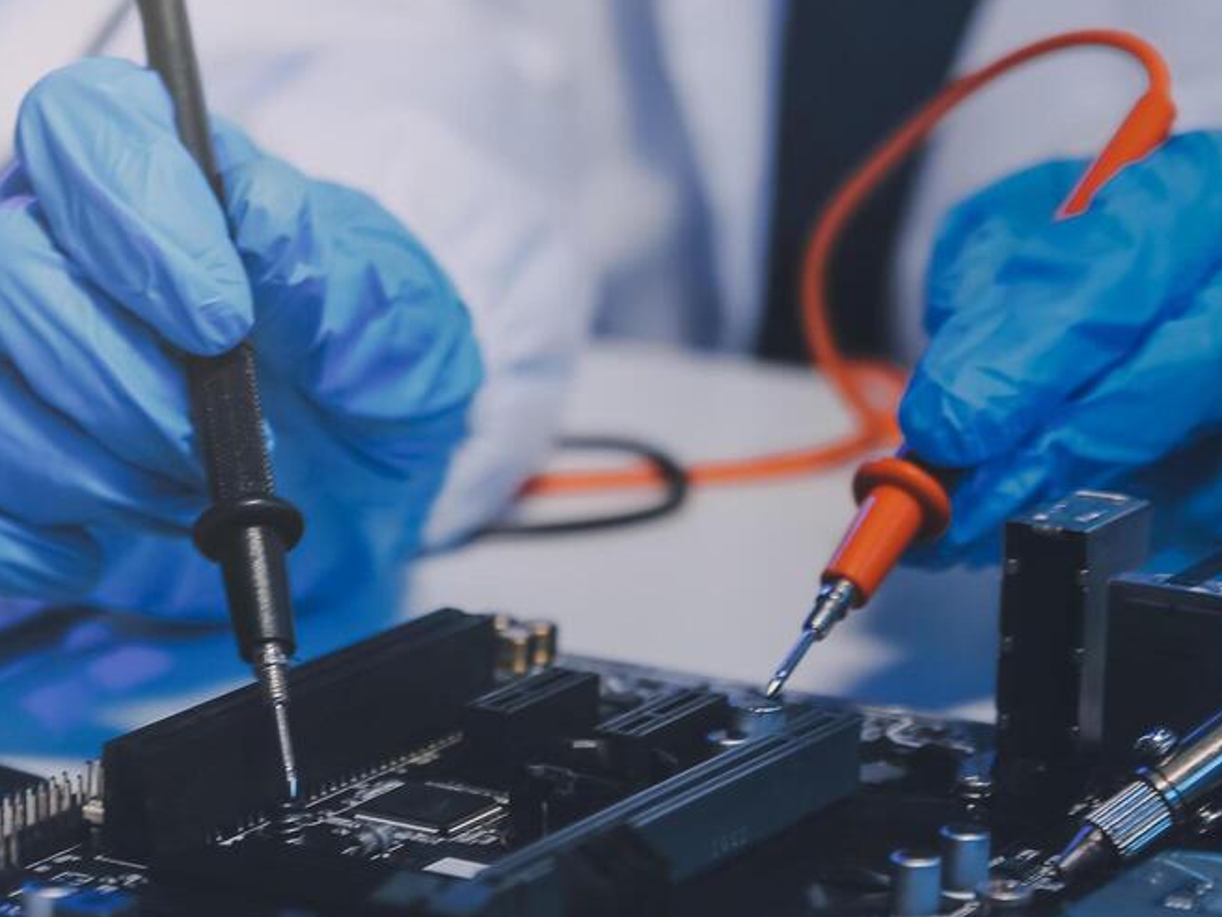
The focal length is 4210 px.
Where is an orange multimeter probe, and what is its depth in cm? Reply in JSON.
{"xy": [896, 472], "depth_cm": 69.9}
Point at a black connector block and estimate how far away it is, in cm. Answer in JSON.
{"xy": [645, 854], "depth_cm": 57.8}
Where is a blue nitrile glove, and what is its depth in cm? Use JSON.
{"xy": [110, 394], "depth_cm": 71.8}
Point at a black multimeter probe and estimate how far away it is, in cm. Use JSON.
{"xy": [230, 377], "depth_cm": 70.5}
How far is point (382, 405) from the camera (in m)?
0.757
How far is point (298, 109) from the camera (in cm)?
89.3
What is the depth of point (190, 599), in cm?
79.1
